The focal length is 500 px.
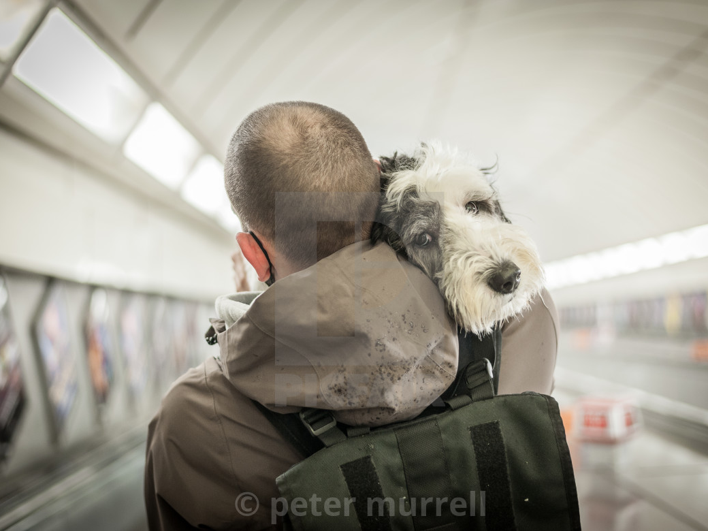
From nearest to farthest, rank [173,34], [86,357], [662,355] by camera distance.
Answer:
[173,34]
[86,357]
[662,355]

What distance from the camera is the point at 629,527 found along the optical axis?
4226mm

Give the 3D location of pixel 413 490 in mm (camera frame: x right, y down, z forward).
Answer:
(148, 559, 1248)

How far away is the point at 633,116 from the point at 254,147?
9.12 meters

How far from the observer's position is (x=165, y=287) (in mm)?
8383

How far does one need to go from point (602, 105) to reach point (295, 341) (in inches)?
354

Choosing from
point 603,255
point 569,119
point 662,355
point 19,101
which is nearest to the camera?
point 19,101

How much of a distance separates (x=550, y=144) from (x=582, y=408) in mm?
6440

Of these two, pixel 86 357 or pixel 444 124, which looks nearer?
pixel 86 357

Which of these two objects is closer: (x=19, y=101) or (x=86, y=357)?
(x=19, y=101)

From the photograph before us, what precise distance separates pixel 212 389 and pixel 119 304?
609cm

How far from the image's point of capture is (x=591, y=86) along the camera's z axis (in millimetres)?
8086

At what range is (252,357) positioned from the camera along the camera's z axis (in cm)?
122

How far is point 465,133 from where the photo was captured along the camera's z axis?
1071 centimetres

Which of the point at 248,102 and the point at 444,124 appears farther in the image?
the point at 444,124

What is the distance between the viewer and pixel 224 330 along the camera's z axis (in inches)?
56.4

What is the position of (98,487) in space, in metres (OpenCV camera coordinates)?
(-2.57, 2.23, 5.10)

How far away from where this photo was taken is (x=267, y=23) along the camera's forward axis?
5.31 metres

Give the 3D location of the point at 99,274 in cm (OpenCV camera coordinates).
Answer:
(-304, 11, 605)

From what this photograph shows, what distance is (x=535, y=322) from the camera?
1.50m

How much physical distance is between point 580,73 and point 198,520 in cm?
846

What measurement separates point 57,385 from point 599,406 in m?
5.87

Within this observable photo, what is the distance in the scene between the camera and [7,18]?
342 centimetres
